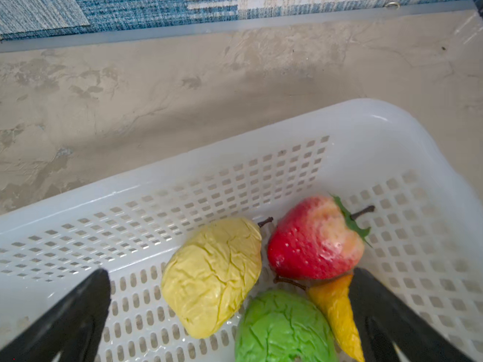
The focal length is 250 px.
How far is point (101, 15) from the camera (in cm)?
33.7
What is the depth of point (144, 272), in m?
0.229
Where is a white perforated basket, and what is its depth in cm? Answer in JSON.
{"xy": [111, 192], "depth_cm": 14.9}
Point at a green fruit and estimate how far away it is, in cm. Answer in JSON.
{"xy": [285, 328], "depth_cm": 15.5}
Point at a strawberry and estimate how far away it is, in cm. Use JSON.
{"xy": [312, 237], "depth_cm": 18.3}
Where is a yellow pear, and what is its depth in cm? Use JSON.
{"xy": [213, 275], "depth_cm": 16.6}
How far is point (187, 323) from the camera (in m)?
0.164
